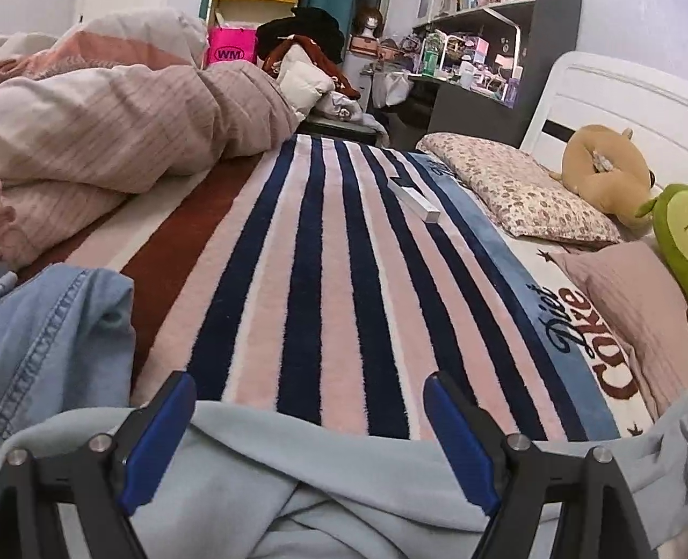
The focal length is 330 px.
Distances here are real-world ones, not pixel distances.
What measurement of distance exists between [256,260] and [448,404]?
29.9 cm

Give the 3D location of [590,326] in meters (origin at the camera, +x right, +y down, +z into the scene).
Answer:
(0.374, 0.068, 0.390)

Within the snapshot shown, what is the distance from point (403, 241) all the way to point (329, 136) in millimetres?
1250

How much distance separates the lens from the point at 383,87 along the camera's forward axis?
145.0 centimetres

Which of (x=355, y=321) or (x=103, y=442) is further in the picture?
(x=355, y=321)

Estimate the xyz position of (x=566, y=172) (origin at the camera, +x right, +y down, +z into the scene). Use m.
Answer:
(0.673, -0.316, 0.784)

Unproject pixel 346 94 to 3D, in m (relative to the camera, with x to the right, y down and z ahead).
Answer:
(0.031, -0.949, 1.509)

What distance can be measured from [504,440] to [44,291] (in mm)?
227

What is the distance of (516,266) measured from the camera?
1.608 feet

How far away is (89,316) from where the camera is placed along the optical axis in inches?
5.85

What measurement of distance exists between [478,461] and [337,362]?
0.202m

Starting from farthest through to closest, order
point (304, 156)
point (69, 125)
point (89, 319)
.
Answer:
point (304, 156) → point (69, 125) → point (89, 319)

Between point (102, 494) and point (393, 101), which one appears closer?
point (102, 494)

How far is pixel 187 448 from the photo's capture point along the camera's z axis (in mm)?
147

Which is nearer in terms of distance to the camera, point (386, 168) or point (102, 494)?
point (102, 494)

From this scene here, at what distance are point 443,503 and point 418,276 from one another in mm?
289

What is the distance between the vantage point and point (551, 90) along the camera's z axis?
92.9 cm

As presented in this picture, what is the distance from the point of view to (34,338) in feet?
0.379

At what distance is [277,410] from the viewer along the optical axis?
0.216 m

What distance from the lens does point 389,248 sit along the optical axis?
1.461 feet

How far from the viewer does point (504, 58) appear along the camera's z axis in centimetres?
132.2

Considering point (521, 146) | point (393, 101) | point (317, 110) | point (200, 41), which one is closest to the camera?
point (200, 41)
